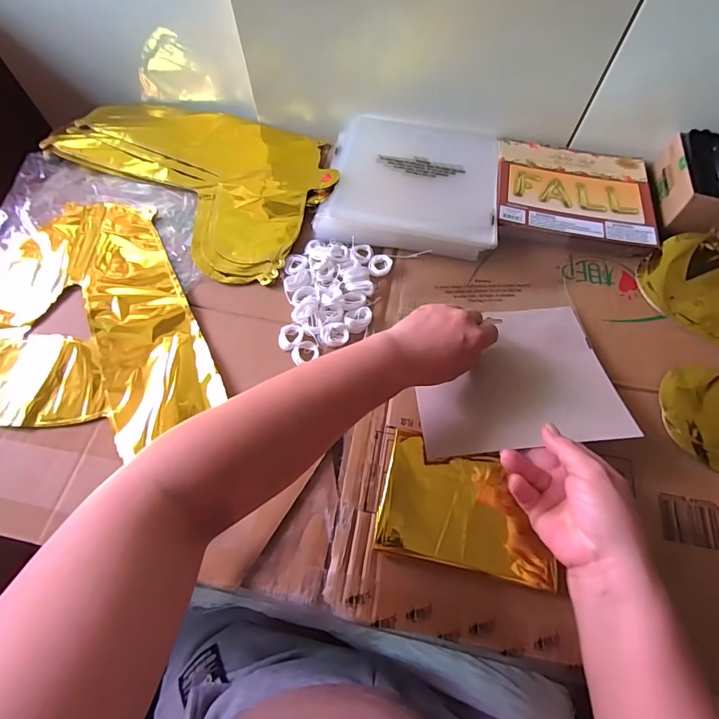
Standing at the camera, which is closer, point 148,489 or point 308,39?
point 148,489

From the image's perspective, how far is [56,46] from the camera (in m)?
0.80

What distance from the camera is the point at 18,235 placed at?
0.53 meters

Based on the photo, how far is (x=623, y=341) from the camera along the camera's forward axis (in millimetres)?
461

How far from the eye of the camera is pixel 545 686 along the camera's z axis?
0.51 metres

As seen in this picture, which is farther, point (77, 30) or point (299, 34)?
point (77, 30)

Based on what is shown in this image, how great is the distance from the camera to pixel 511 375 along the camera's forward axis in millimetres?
430

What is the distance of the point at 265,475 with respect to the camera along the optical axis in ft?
0.95

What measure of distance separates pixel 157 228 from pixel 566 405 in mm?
525

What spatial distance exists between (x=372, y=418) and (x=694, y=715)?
0.29m

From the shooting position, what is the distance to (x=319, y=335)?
45.1cm

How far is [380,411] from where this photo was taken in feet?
1.40

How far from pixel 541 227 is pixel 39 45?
99.9 cm

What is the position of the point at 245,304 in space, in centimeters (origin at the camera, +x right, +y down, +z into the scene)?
(-13.1, -6.6, 48.0)

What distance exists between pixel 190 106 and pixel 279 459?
68.5 centimetres

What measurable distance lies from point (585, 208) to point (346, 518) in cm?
46.7

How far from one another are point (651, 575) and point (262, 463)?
267 millimetres

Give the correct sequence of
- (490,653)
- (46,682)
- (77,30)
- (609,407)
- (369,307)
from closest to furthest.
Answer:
(46,682) → (490,653) → (609,407) → (369,307) → (77,30)

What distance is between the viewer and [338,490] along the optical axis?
40.0 centimetres

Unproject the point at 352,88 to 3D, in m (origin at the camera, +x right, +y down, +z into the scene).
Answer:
(-0.009, -0.387, 0.561)

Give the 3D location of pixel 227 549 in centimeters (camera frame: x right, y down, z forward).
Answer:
(-11.1, 16.0, 37.1)

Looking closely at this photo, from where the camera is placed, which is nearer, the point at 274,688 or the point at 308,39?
the point at 274,688

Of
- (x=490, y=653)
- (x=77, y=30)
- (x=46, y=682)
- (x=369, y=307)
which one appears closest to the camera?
(x=46, y=682)
